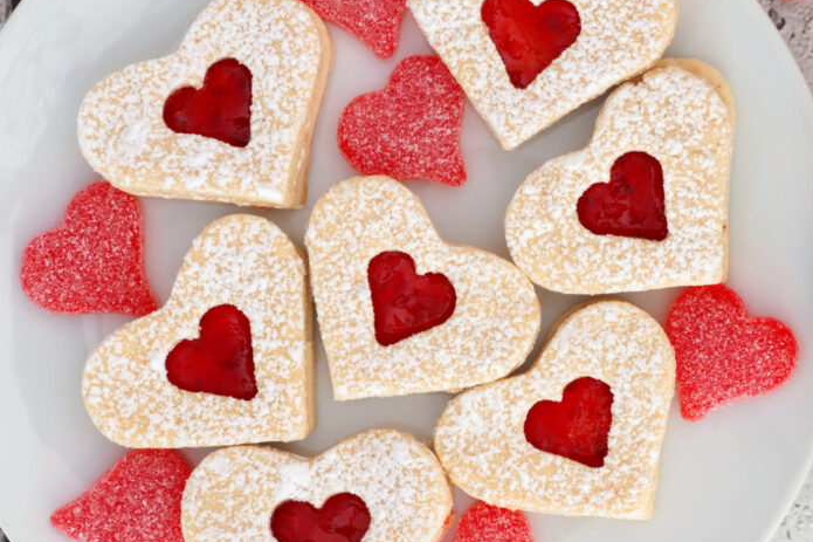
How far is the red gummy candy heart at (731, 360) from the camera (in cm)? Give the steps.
Edge pixels: (694, 286), (694, 421)
Physical size ≈ 3.4 cm
Size in the image = 421 − 286 = 135 px
Focal length ≈ 1730 px
Distance = focal length × physical size / size in the image = 1730 × 3.4 / 135 = 43.6 cm
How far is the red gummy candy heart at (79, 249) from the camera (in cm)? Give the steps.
Edge pixels: (20, 263), (144, 263)
Physical size ≈ 3.1 cm
Size in the image = 144 − 20 = 124 px
Distance = focal length × physical size / size in the image = 1730 × 3.1 / 124 = 43.2 cm
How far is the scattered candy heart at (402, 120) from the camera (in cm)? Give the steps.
Edge pixels: (409, 56), (409, 180)
Physical size ≈ 3.1 cm
Size in the image = 180 − 56 = 124 px
Distance = focal length × physical size / size in the image = 1730 × 3.1 / 124 = 43.2 cm
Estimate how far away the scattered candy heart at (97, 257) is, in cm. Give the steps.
Edge pixels: (21, 257), (144, 256)
Physical size ≈ 3.1 cm
Size in the image = √((144 − 21)² + (257 − 256)²) = 123 px
Distance = focal length × physical size / size in the image = 1730 × 3.1 / 123 = 43.6 cm
